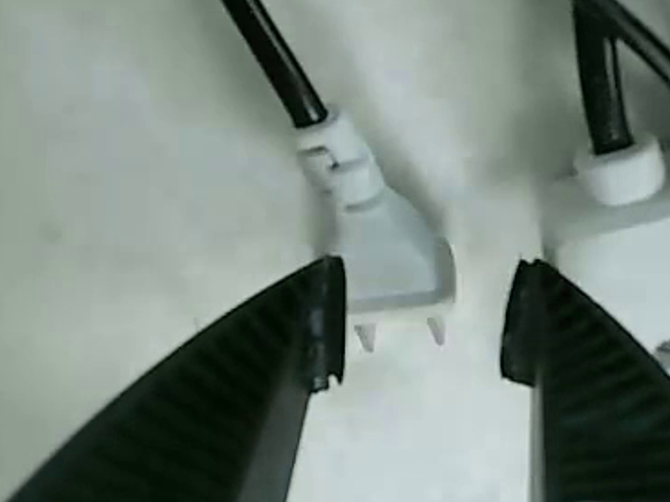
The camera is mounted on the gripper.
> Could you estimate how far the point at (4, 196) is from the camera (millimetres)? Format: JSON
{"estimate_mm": 145}
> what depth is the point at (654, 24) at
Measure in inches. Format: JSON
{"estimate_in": 4.5}
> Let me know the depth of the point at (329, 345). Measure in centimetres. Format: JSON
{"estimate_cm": 12.1}
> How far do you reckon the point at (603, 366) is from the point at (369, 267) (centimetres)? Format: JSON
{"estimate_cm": 4.3}
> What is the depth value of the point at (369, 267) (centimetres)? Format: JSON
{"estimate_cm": 13.4}
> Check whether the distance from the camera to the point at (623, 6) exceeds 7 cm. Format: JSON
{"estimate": true}
